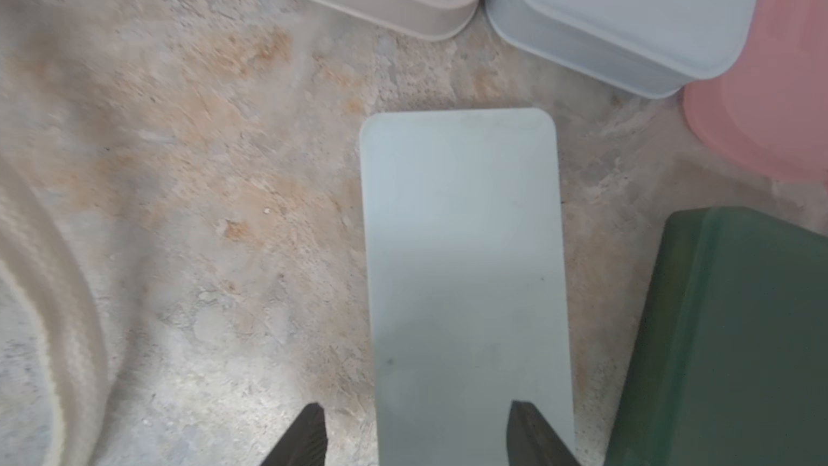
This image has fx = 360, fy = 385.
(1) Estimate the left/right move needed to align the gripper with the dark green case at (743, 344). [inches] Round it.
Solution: Should be 5 inches to the right.
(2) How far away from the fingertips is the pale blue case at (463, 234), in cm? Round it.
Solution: I estimate 5 centimeters.
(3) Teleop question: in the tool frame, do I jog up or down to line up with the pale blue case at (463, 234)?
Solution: Move the gripper up.
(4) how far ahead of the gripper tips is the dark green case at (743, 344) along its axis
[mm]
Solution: 35 millimeters ahead.
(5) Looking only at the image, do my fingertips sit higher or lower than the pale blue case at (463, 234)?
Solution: The fingertips are lower in the image.
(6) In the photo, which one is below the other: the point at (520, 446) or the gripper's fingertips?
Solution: The point at (520, 446) appears below the gripper's fingertips in the photo.
